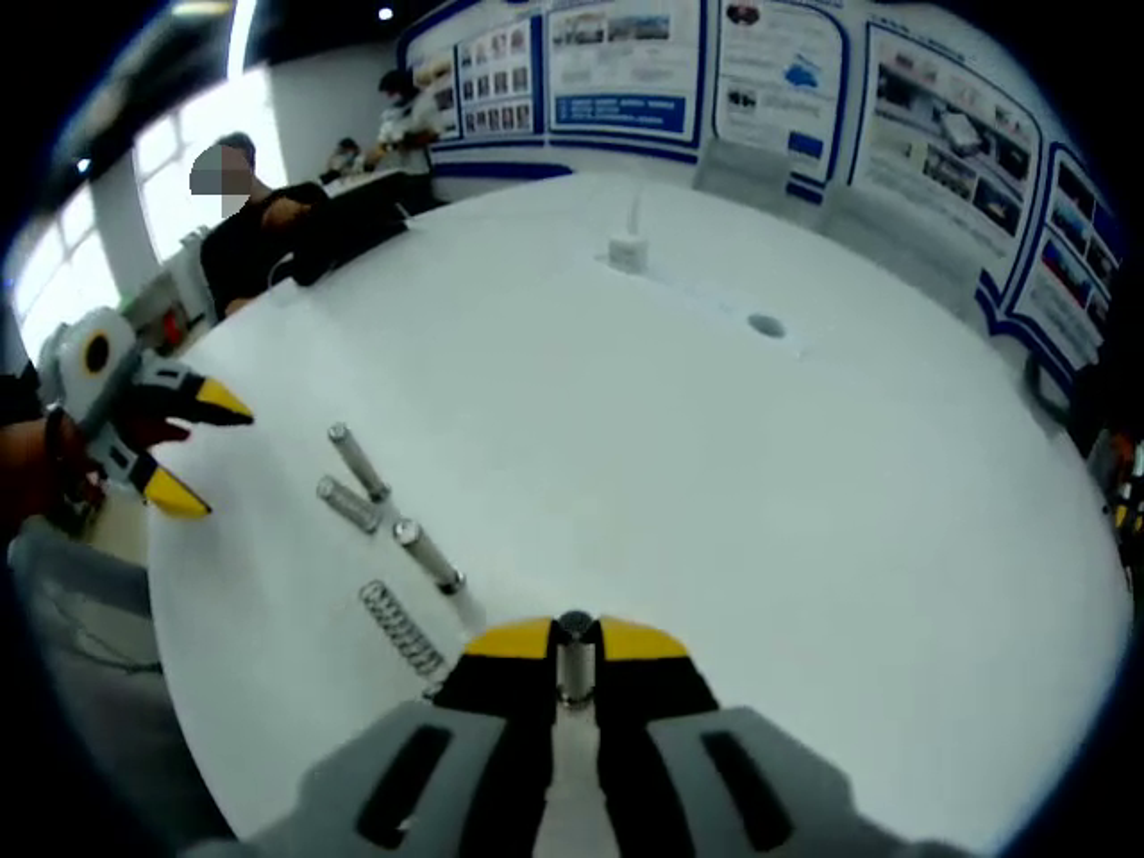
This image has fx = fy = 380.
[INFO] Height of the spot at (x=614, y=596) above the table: 0.00 meters.
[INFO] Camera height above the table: 0.18 meters.
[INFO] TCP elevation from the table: 0.04 meters.
